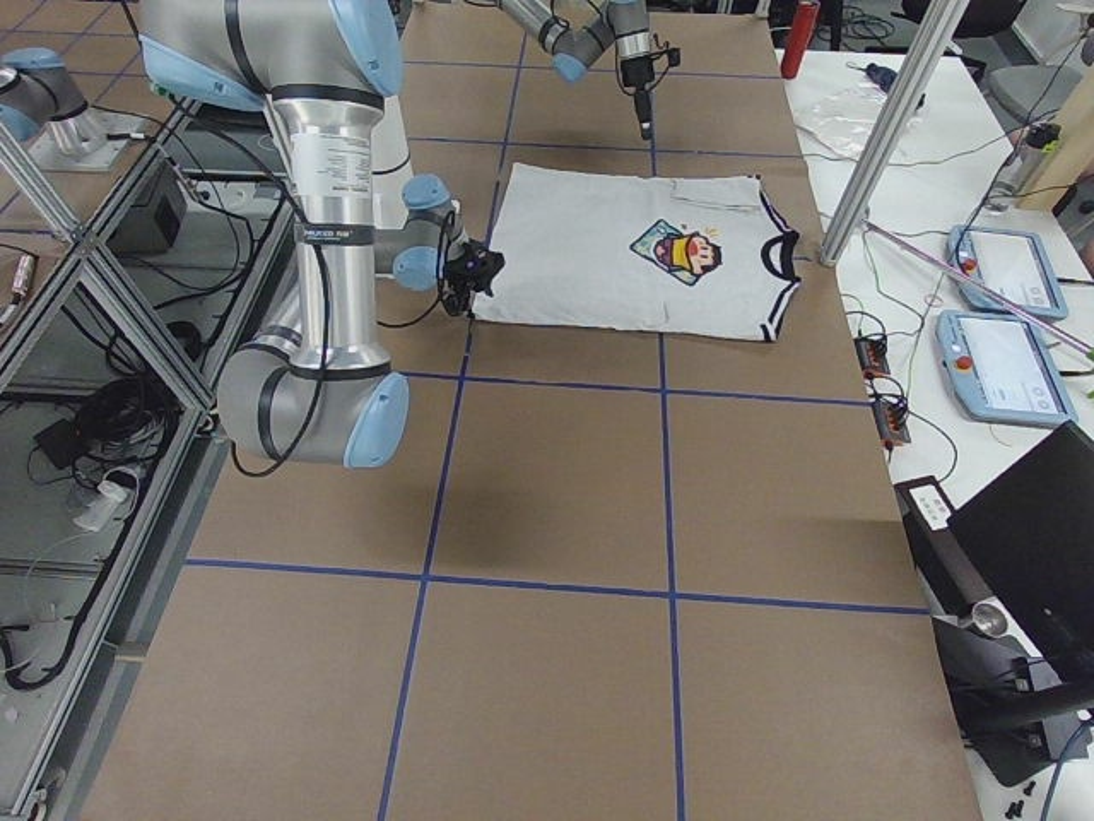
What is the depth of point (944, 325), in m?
1.442
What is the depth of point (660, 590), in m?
1.009
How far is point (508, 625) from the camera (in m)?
0.979
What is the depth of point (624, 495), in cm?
110.8
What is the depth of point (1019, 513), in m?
0.879
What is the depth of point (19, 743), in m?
1.521
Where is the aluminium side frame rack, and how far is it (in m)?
(125, 322), 1.729 m
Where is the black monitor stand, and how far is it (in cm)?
(1019, 710), 87.6 cm
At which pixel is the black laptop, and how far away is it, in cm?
(1026, 537), 87.7 cm
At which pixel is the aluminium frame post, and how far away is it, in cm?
(935, 29), 101.6 cm
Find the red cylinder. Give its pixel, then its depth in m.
(804, 26), 1.977 m
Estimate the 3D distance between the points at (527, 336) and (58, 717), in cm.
151.6
